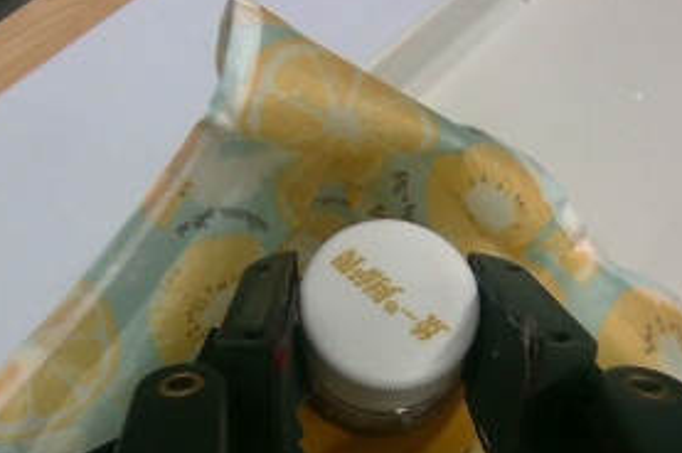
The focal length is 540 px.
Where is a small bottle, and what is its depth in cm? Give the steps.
Pixel: (387, 286)
Edges: (308, 361), (461, 361)
Apparent span = 461 - 308 = 153 px
True span ≈ 2.7 cm
Distance from the camera = focal length * true span / apparent span = 540 * 2.7 / 153 = 9.5 cm
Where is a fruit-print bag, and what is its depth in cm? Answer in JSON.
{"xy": [316, 153], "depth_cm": 14.8}
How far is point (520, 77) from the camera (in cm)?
30.4
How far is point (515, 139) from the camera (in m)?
0.290
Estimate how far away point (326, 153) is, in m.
0.148
